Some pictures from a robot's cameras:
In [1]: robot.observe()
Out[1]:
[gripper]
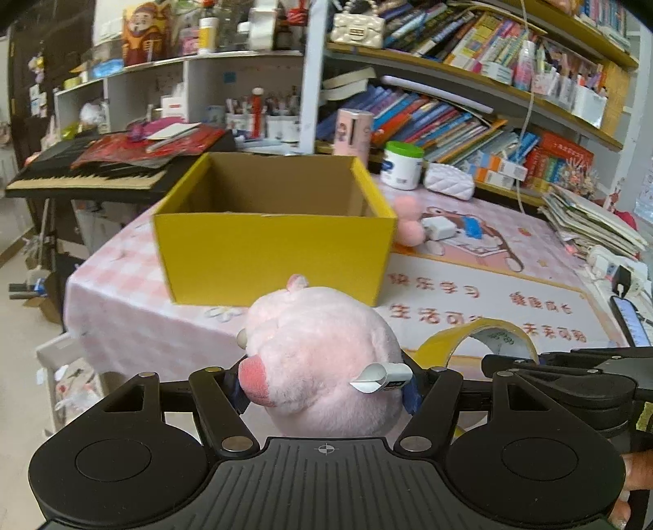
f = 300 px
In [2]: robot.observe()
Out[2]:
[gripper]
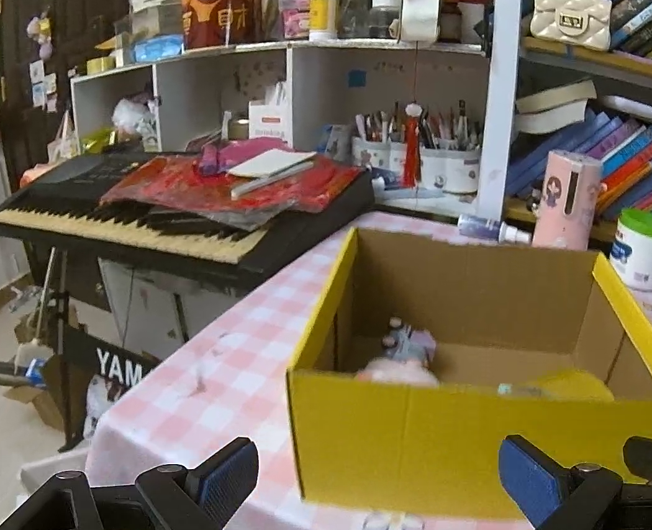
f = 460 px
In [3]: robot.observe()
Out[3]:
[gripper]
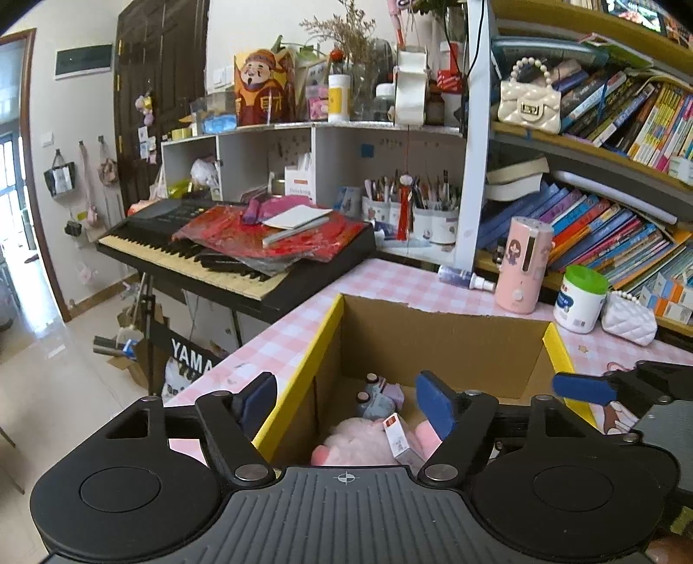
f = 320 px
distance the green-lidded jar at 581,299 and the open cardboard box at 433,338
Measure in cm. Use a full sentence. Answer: The 3D distance between the green-lidded jar at 581,299 and the open cardboard box at 433,338 comes to 34 cm.
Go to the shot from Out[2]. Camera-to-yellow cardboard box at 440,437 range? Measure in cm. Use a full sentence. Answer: The distance from the camera to the yellow cardboard box at 440,437 is 24 cm.
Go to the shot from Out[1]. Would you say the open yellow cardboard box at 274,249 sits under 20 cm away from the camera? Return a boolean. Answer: False
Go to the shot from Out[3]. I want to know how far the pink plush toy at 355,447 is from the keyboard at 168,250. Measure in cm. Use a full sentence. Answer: The pink plush toy at 355,447 and the keyboard at 168,250 are 77 cm apart.
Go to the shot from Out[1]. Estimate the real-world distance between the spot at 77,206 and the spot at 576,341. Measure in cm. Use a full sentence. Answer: distance from the spot at 77,206 to the spot at 576,341 is roughly 186 cm
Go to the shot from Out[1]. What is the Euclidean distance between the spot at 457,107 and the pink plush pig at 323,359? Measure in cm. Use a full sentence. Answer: The vector from the spot at 457,107 to the pink plush pig at 323,359 has a length of 86 cm.
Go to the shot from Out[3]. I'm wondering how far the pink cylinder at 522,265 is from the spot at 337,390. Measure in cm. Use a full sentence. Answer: The segment joining the spot at 337,390 and the pink cylinder at 522,265 has a length of 39 cm.
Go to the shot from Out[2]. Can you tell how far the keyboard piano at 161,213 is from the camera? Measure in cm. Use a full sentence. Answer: Judging by eye, the keyboard piano at 161,213 is 71 cm from the camera.
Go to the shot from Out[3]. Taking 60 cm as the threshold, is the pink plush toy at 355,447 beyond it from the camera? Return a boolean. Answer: False
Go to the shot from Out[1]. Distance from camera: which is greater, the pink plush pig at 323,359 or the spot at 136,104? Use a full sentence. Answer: Out of the pink plush pig at 323,359 and the spot at 136,104, the one further from the camera is the spot at 136,104.
